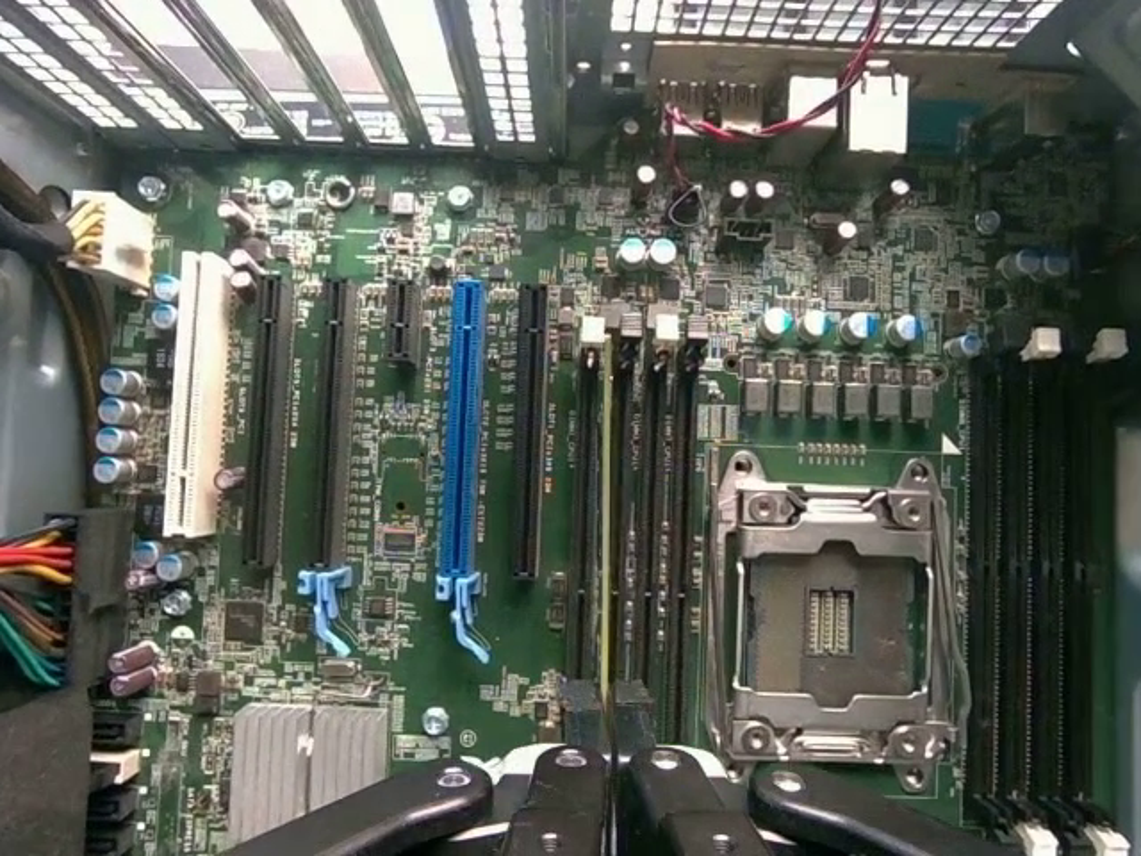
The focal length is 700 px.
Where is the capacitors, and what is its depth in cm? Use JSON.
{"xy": [632, 252], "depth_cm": 21.8}
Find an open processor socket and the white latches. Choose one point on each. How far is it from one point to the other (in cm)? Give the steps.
Open processor socket: pixel (829, 616), depth: about 21.8 cm
White latches: pixel (592, 329), depth: about 20.5 cm
Gap across the image: about 11.5 cm
Depth gap = 21.8 - 20.5 = 1.3 cm
Total distance = sqrt(gap across the image^2 + depth gap^2) = sqrt(11.5^2 + 1.3^2) = 11.6 cm
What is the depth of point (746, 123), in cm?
21.3
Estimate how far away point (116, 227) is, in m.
0.207
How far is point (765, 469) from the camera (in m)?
0.222
